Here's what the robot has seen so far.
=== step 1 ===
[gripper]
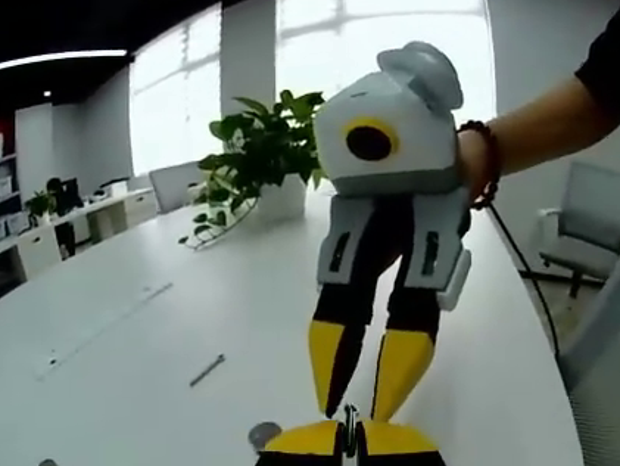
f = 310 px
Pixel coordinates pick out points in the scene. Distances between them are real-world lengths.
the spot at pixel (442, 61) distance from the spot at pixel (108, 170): 544.0 cm
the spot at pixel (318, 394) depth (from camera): 13.9 cm
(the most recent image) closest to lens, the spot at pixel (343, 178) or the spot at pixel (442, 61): the spot at pixel (442, 61)
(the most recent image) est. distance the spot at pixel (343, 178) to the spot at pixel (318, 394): 11.8 cm
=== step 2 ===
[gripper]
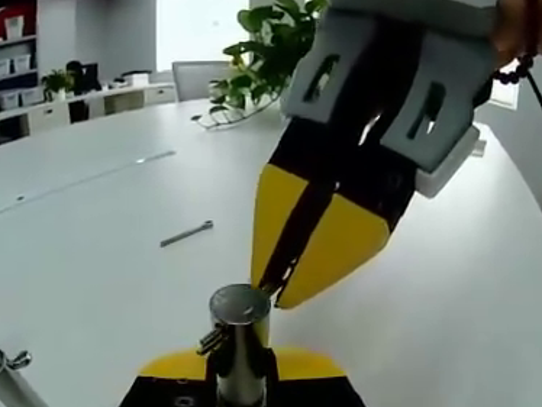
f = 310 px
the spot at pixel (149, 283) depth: 19.0 cm
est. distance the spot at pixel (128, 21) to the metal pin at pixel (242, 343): 565.9 cm
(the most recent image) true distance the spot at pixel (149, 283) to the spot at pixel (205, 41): 383.4 cm
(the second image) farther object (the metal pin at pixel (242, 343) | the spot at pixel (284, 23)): the spot at pixel (284, 23)
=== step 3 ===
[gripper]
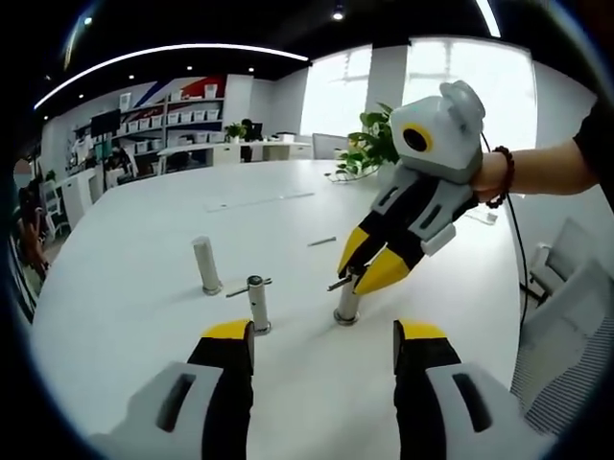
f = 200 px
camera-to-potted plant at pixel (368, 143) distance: 75.8 cm
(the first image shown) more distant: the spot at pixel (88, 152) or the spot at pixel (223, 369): the spot at pixel (88, 152)
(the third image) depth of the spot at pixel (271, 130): 521.0 cm
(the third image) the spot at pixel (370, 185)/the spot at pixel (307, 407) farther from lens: the spot at pixel (370, 185)
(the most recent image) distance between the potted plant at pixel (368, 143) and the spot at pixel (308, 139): 351.8 cm
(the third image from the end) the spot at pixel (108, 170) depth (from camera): 427.6 cm
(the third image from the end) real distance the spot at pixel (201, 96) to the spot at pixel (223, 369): 356.6 cm
